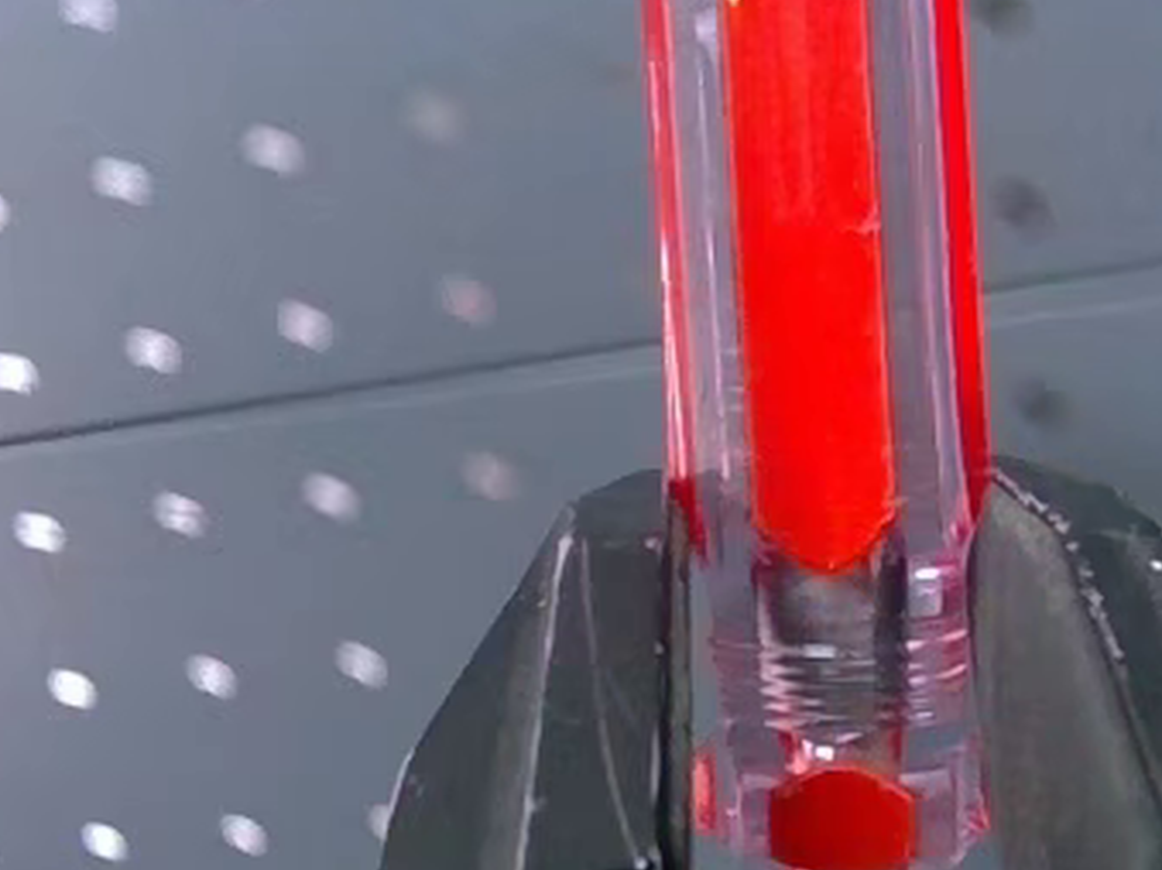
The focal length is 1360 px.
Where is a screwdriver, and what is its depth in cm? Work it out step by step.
Pixel: (827, 450)
Endpoints: (666, 408), (981, 390)
Size in pixels = sqrt((981 - 666)^2 + (408 - 390)^2) = 316 px
Physical size ≈ 2.3 cm
Depth = focal length * physical size / size in pixels = 1360 * 2.3 / 316 = 9.9 cm
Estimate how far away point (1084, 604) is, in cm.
7.9
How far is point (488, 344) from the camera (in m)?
0.166
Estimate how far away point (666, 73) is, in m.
0.100
